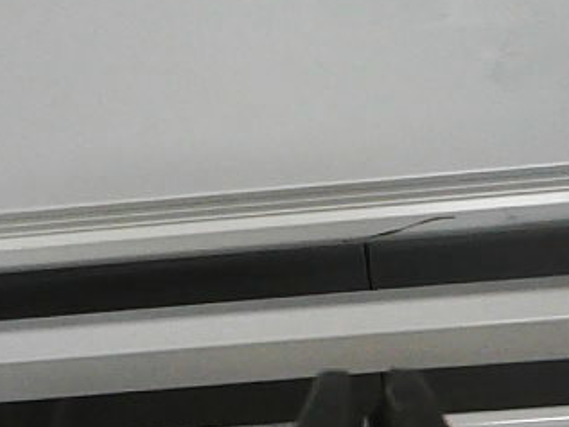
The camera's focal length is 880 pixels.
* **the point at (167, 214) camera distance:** 10 inches.
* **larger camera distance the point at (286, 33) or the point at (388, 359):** The point at (388, 359).
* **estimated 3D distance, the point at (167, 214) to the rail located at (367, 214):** 2 inches.
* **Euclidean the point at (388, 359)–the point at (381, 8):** 4 inches.
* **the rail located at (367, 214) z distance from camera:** 9 inches.
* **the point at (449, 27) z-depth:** 8 inches.
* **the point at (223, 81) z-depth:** 9 inches.
